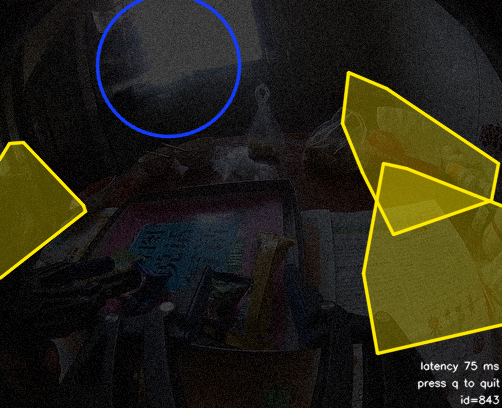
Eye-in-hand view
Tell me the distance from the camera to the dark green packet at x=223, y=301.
Roughly 6.0 in.

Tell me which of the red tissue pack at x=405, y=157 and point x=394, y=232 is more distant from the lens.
The red tissue pack at x=405, y=157.

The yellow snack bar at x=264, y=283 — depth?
Roughly 5.7 in.

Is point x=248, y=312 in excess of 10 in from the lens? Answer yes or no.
No.

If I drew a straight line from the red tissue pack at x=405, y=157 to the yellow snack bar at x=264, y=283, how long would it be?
Roughly 14.2 in.

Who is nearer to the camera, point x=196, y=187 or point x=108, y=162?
Point x=196, y=187.

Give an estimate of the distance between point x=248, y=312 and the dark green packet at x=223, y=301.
Roughly 1.1 in.

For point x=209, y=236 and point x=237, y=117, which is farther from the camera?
Point x=237, y=117.

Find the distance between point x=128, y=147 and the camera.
Roughly 34.2 in.

